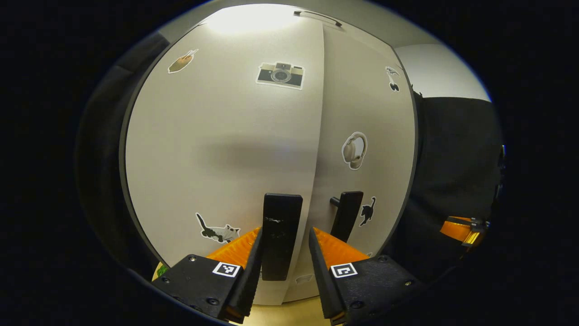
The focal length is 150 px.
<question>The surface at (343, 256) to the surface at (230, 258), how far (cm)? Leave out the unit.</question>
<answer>8.3</answer>
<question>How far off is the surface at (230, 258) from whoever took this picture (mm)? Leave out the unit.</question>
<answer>77</answer>
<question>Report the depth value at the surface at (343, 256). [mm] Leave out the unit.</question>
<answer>82</answer>
